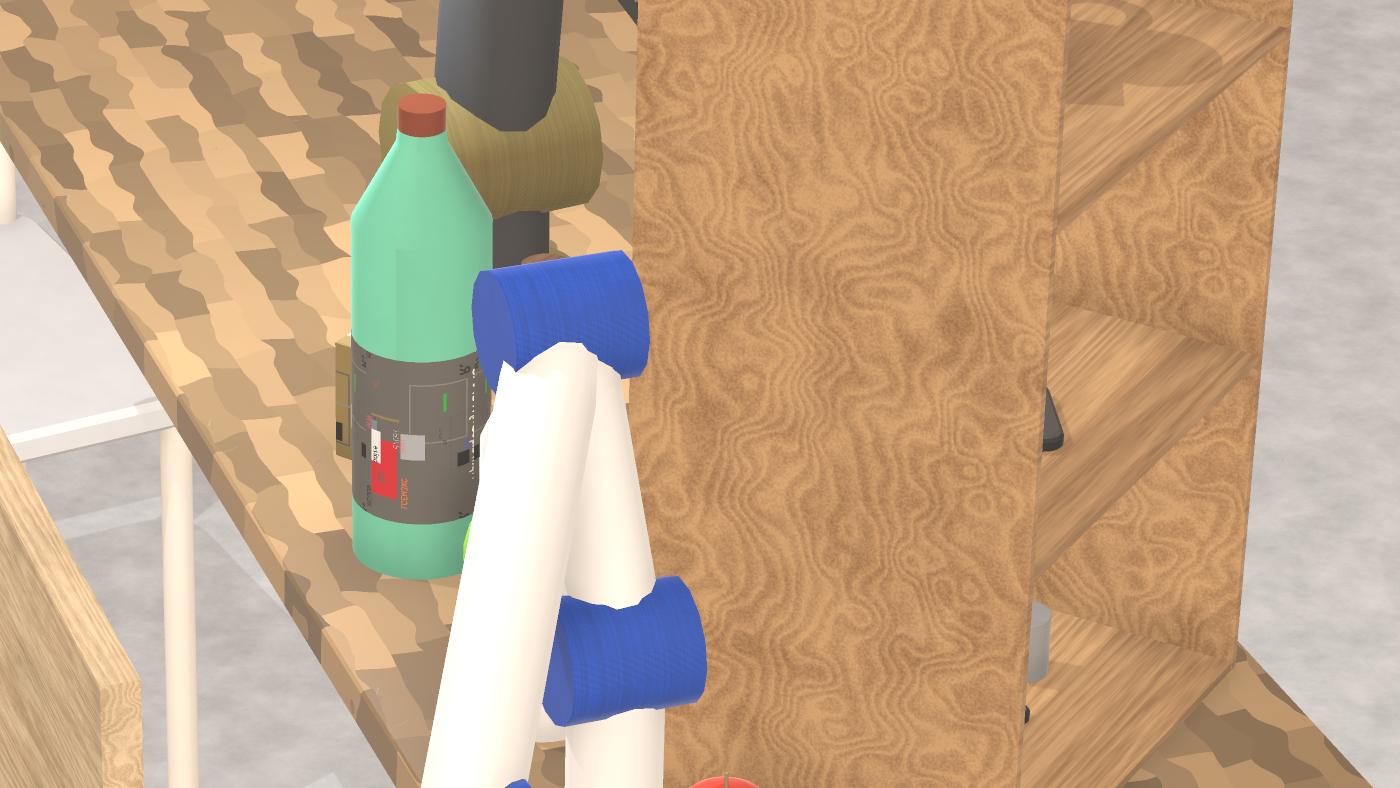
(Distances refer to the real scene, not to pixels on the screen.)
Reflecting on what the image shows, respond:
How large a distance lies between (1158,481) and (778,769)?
0.337m

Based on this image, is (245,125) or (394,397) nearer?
(394,397)

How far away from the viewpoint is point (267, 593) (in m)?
5.076

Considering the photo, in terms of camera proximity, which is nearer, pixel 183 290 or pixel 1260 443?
pixel 183 290

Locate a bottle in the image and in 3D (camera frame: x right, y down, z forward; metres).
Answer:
(416,352), at (-0.175, -0.026, 3.187)

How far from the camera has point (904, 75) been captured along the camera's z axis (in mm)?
2747

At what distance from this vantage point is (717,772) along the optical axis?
3.006 m

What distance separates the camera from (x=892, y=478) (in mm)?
2858

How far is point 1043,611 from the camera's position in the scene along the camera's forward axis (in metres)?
3.155

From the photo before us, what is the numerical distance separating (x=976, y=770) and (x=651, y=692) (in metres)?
0.229

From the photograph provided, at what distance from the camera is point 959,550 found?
285.5cm

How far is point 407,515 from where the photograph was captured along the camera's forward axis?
3241 mm

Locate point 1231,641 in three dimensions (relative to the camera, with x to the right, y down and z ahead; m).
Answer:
(0.328, 0.153, 3.181)

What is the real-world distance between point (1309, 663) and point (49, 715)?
263.4 cm

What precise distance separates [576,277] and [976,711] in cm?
34.6

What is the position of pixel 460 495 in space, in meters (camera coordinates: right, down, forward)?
(-0.151, 0.064, 3.244)

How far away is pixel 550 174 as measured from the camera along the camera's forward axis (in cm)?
348.6

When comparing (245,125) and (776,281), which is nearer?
(776,281)
